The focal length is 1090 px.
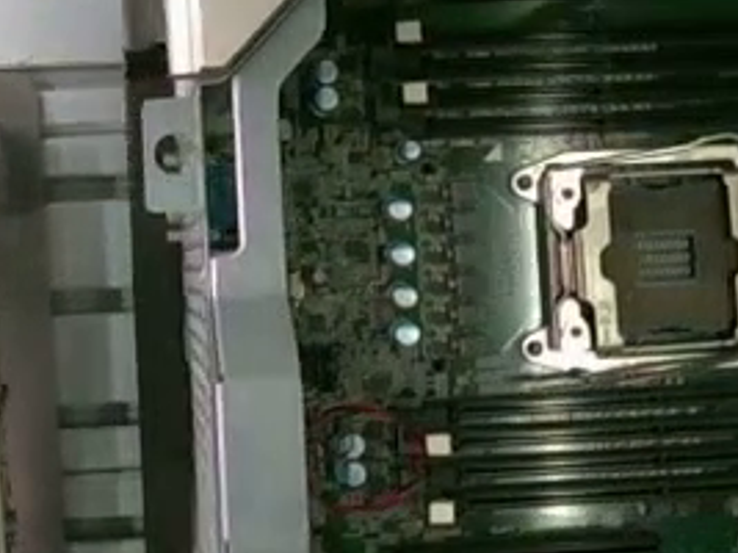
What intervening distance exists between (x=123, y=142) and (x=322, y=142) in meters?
0.070

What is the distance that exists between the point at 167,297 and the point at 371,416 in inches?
3.11

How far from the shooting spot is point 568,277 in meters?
0.383

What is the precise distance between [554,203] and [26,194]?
181mm

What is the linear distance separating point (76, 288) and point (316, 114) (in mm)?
103

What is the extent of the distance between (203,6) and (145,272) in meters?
0.160

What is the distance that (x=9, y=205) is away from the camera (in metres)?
0.364

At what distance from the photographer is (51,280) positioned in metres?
0.371

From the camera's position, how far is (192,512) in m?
0.363

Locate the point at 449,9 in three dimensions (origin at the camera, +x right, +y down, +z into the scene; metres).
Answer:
(0.026, -0.090, 0.373)

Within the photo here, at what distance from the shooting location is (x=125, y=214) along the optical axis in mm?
376

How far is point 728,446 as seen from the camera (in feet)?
1.306

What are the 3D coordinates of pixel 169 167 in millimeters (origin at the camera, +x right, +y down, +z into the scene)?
(-43, -23, 230)

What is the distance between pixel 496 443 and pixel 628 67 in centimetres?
13.6

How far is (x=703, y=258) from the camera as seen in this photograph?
1.298 feet

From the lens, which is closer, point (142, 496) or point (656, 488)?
point (142, 496)

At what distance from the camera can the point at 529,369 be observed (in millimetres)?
385

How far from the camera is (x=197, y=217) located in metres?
0.235

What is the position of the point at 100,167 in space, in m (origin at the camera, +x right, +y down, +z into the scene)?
(-0.095, -0.039, 0.375)
